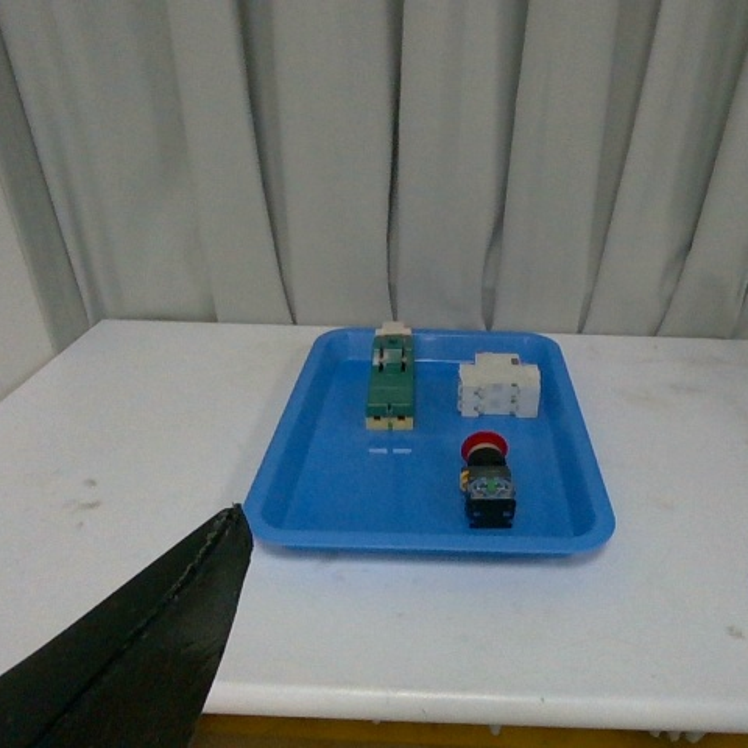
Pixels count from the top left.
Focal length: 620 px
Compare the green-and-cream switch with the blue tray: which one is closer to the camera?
blue tray
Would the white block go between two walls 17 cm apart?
yes
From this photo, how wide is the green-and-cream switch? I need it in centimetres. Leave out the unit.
4.1
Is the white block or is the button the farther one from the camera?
white block
